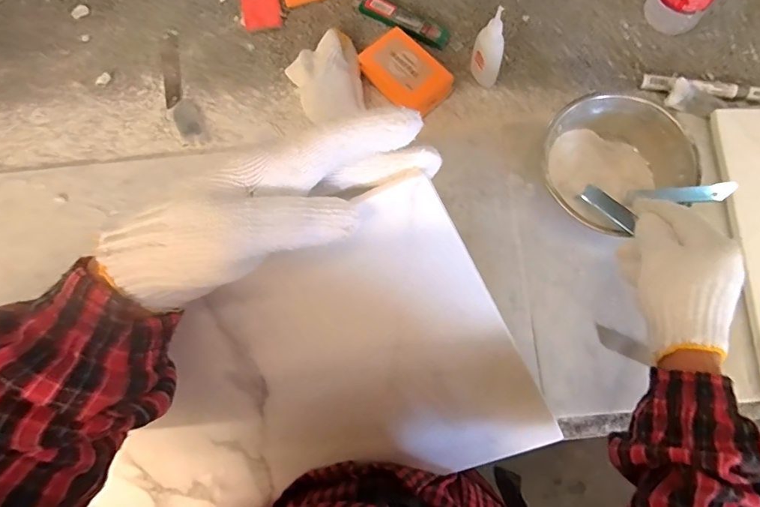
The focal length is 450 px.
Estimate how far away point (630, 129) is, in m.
0.425
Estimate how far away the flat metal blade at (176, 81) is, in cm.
52.7
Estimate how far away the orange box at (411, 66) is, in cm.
50.1
